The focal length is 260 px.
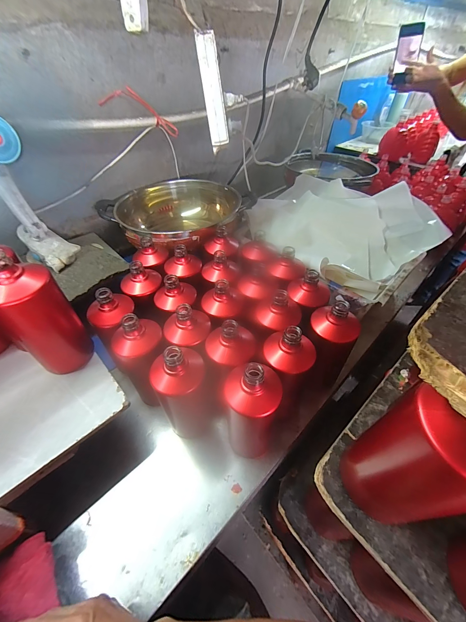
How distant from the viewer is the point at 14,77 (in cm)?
50.0

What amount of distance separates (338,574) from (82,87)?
1.04 meters

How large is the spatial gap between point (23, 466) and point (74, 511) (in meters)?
0.12

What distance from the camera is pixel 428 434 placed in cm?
17.4

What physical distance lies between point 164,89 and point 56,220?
452 mm

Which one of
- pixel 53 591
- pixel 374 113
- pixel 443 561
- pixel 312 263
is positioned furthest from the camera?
pixel 374 113

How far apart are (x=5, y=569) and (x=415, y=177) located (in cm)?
158.3

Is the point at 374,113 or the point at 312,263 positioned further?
the point at 374,113

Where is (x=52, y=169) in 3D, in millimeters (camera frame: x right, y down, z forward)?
(-425, -333, 610)

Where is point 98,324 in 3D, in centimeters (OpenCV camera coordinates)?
(-23.6, 2.3, 45.4)

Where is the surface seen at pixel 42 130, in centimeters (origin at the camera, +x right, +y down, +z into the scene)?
(-40.9, -38.7, 55.4)

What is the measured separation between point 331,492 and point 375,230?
656 mm

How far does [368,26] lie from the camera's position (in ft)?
3.66

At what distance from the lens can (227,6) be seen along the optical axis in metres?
0.72

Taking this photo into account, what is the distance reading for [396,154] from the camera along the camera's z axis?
4.011 ft

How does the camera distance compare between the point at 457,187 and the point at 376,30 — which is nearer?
the point at 457,187

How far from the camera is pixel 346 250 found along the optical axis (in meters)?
0.69

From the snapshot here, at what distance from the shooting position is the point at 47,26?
0.49 meters

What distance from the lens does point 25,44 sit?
0.49m

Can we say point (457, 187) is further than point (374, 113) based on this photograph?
No

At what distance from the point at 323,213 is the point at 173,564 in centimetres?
82.2

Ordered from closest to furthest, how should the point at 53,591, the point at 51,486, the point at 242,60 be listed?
the point at 53,591 < the point at 51,486 < the point at 242,60

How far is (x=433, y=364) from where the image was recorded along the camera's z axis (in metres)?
0.15
